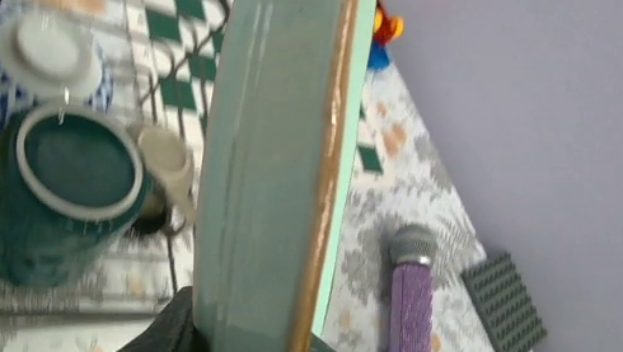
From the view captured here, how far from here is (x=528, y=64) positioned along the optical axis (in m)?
0.749

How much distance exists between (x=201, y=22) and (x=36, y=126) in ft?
1.081

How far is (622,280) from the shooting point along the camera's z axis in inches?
27.93

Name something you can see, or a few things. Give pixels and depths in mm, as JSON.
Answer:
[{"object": "dark green mug", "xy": [62, 193], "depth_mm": 263}, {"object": "small pale cup", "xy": [171, 167], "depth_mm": 361}, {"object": "purple cylinder", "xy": [410, 314], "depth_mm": 547}, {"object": "small blue-and-white patterned bowl", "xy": [41, 51], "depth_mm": 328}, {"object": "dark grey studded plate", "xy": [501, 306], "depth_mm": 726}]

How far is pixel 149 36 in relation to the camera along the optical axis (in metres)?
0.510

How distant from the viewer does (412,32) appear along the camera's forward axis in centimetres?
83.8

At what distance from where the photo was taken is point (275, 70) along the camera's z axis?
73 millimetres

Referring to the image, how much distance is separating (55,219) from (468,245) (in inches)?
23.42

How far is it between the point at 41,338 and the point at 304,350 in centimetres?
31.3

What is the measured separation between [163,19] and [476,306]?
0.494 m

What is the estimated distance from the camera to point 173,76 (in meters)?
0.507

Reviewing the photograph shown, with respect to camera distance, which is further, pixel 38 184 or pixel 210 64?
pixel 210 64

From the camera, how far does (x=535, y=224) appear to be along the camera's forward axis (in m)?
0.763

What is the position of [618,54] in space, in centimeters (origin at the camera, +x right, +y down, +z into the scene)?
(34.8, -13.7, 68.9)

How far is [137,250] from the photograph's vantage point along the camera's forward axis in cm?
40.2

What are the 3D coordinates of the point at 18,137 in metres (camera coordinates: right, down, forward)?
(-0.146, -0.020, 0.259)

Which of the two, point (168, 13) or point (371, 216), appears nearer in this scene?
point (168, 13)

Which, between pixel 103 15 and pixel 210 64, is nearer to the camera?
pixel 103 15
